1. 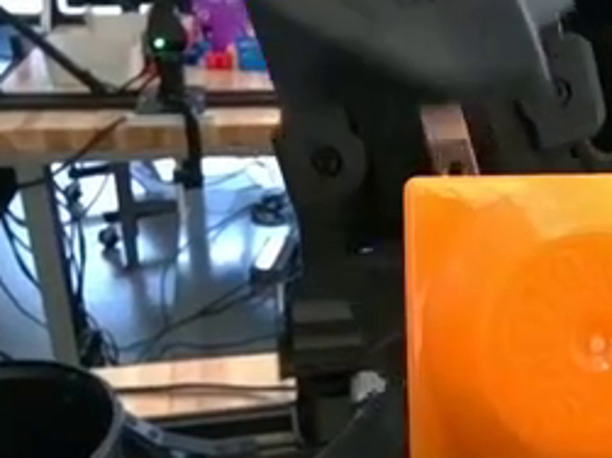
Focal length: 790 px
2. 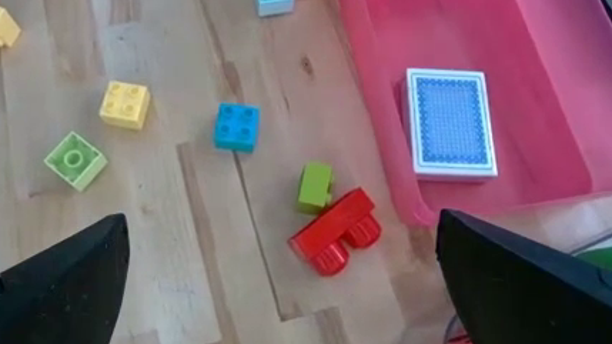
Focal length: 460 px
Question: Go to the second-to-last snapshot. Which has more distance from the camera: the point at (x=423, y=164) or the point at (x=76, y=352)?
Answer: the point at (x=76, y=352)

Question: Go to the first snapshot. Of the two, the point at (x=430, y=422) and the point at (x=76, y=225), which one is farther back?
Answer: the point at (x=76, y=225)

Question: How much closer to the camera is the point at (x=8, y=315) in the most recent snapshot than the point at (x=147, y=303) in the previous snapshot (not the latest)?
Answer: 2.591 m

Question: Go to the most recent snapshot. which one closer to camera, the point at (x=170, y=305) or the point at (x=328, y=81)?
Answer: the point at (x=170, y=305)

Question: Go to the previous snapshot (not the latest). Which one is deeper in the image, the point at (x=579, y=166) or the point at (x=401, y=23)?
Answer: the point at (x=579, y=166)

